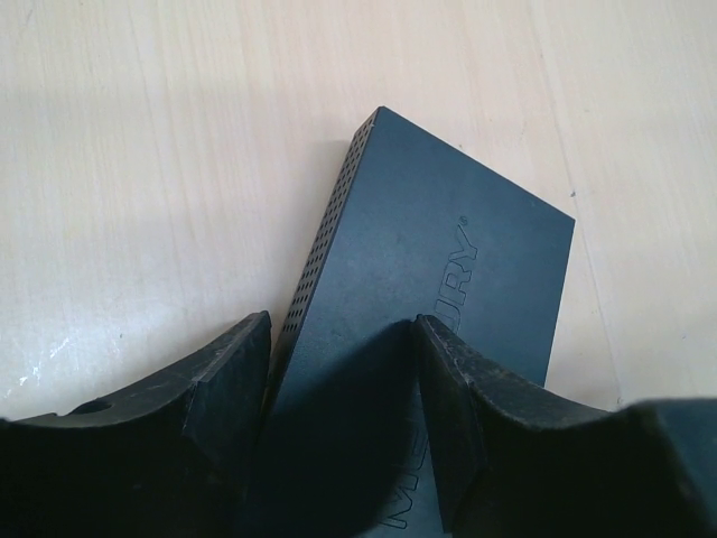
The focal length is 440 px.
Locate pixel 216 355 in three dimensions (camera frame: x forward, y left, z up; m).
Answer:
(0.105, 0.035, -0.019)

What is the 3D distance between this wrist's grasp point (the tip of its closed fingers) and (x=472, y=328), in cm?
4.4

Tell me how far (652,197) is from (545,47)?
4.01 inches

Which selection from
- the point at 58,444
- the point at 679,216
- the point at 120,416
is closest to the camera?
the point at 58,444

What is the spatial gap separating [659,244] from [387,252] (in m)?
0.182

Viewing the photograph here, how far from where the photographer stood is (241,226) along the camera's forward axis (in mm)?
159

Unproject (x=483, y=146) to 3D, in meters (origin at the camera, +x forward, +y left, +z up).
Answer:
(0.205, -0.057, 0.060)

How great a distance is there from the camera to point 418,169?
0.502 feet

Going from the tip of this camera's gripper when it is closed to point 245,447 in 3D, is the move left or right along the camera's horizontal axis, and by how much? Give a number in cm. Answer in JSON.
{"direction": "left", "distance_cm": 2.5}

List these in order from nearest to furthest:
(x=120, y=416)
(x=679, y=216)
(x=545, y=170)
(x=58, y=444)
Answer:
(x=58, y=444) → (x=120, y=416) → (x=545, y=170) → (x=679, y=216)

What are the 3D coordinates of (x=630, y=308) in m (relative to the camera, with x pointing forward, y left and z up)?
(0.222, -0.137, -0.017)

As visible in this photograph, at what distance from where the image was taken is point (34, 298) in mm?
133

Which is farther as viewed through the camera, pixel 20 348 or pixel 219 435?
pixel 20 348

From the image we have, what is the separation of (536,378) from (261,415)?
99mm

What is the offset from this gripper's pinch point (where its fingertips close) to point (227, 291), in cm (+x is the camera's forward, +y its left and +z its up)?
(0.4, 4.1, 1.0)

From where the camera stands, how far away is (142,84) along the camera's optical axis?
0.154 meters

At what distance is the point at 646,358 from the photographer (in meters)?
0.220

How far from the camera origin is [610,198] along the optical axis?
22.9cm

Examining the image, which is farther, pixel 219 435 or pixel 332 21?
pixel 332 21

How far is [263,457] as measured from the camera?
119 mm

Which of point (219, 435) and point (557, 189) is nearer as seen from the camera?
point (219, 435)

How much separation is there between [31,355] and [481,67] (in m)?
0.218

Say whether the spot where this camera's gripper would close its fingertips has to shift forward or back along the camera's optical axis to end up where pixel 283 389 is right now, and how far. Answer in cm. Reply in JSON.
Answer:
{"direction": "back", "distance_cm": 2.6}

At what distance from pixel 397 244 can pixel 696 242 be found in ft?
0.686

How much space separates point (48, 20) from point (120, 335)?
0.360 ft

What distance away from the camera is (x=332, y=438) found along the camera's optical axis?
0.127m

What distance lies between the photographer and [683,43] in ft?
0.910
